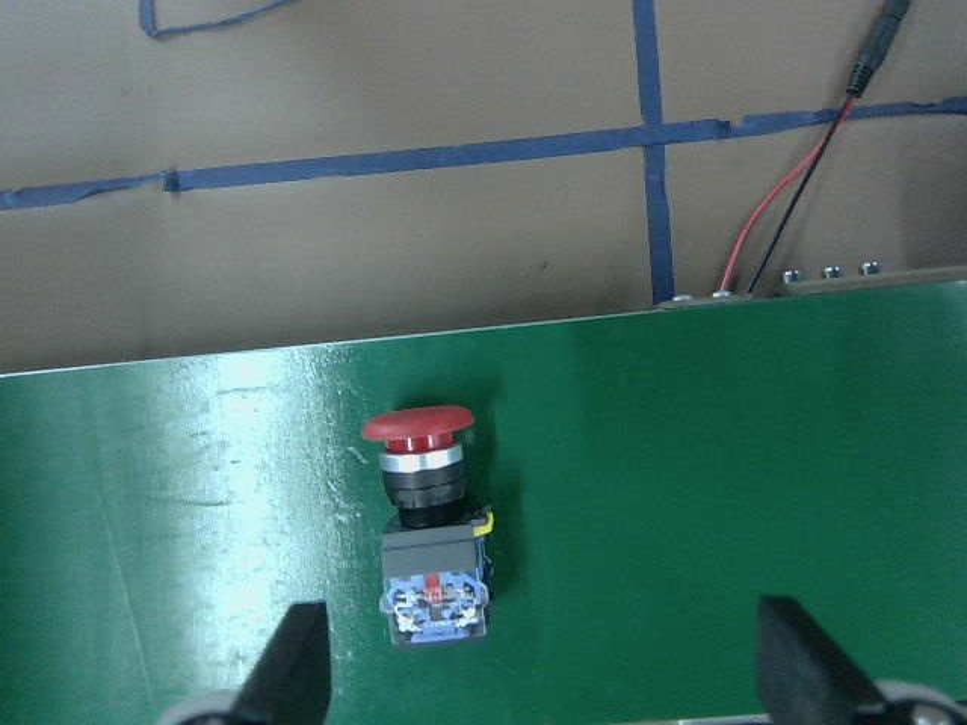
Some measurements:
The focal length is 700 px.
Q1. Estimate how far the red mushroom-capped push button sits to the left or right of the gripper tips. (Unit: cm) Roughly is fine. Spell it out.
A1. Four centimetres left.

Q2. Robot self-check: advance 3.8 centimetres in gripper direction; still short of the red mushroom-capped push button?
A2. Yes.

